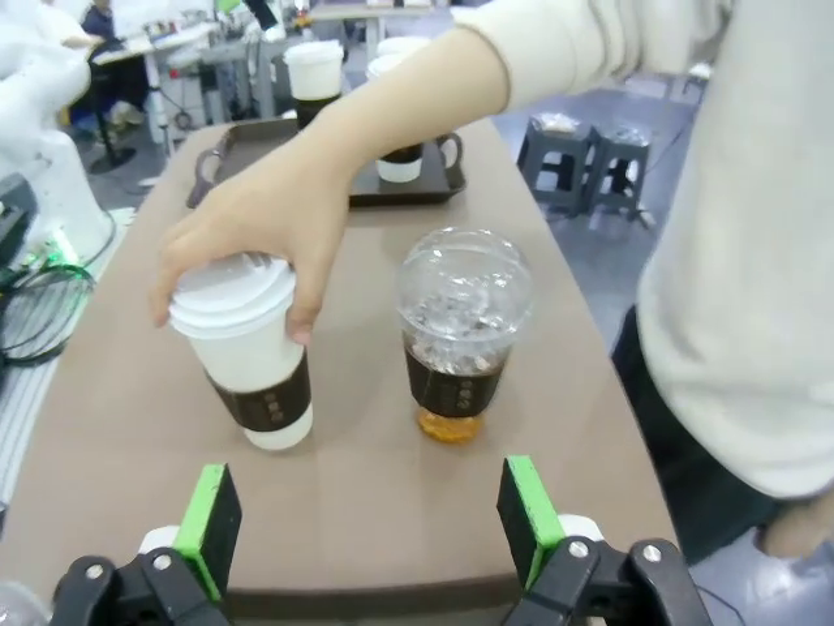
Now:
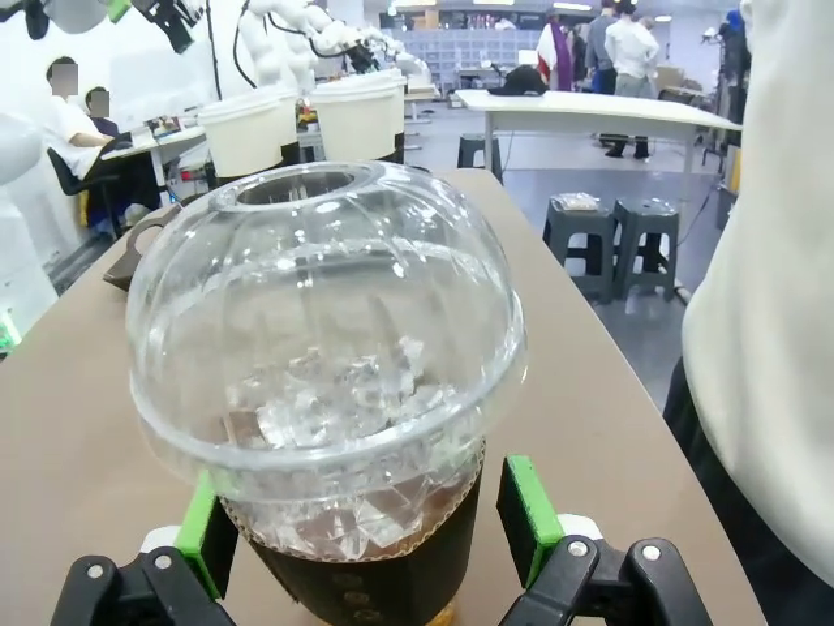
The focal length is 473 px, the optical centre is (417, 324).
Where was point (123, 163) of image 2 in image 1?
[114, 65]
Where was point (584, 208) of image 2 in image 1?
[561, 129]
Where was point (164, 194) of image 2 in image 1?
[156, 94]
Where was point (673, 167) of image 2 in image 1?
[653, 92]
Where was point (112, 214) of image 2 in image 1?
[97, 113]
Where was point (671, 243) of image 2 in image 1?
[640, 170]
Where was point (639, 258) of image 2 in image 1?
[608, 179]
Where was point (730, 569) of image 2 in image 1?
[626, 419]
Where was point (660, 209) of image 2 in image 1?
[632, 139]
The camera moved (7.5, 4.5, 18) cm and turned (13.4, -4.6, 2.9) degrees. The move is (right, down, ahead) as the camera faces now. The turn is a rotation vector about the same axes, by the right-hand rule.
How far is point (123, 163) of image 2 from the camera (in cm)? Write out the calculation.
Match in image 1: (114, 65)
Lens distortion: too large to triangulate
Depth by eye ≈ 241.4 cm
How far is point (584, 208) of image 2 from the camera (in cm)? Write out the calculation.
Match in image 1: (561, 129)
Lens distortion: too large to triangulate
Depth by eye ≈ 190.9 cm
